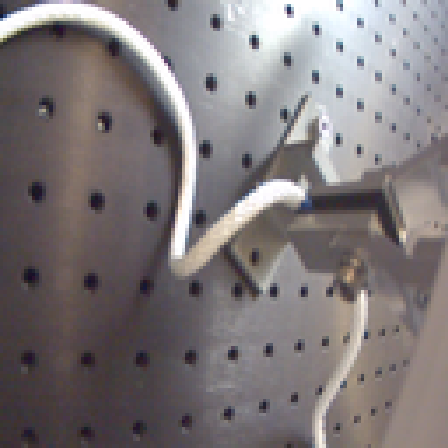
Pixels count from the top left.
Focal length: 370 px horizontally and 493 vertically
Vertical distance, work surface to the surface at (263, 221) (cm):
0.0
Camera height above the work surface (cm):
14.2
